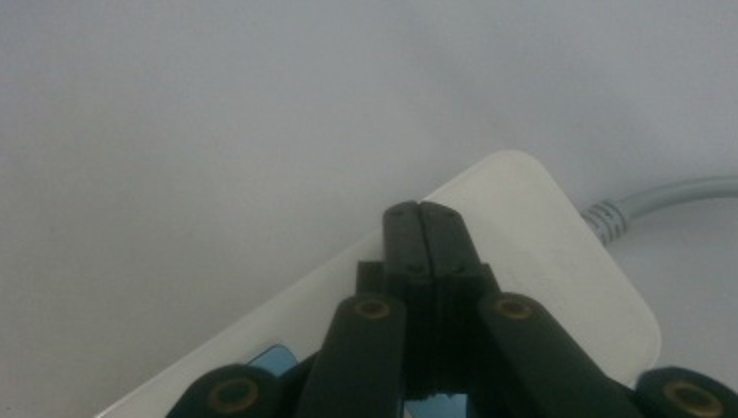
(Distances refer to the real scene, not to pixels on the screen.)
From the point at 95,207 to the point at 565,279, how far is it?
0.462 feet

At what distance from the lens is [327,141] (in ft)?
0.479

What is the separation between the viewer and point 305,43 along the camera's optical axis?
0.501ft

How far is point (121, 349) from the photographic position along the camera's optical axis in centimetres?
12.9

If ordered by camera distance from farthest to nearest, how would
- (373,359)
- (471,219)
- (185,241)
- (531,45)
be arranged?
(531,45) > (185,241) > (471,219) > (373,359)

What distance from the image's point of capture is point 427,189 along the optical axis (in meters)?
0.145

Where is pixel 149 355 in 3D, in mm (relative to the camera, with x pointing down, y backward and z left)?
(43, -130, 65)

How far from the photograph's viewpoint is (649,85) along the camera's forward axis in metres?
0.159

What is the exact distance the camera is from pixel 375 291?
0.280 feet

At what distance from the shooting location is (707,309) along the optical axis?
0.143 m

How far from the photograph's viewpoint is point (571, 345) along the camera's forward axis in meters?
0.062

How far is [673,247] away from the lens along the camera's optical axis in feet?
0.482

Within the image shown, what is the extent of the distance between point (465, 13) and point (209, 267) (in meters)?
0.127

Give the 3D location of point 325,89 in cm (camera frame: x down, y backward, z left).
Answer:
(-4.1, -15.0, 1.5)

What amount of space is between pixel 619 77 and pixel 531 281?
0.096 metres

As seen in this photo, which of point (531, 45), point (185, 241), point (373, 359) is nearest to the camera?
point (373, 359)

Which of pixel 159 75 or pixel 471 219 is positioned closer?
pixel 471 219

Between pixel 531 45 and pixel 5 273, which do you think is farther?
pixel 531 45

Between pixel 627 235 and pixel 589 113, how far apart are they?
0.149 ft

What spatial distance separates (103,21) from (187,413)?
0.148 m

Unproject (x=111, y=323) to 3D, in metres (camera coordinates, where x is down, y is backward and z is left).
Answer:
(0.034, -0.131, 0.077)

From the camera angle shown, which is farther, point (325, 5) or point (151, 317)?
point (325, 5)
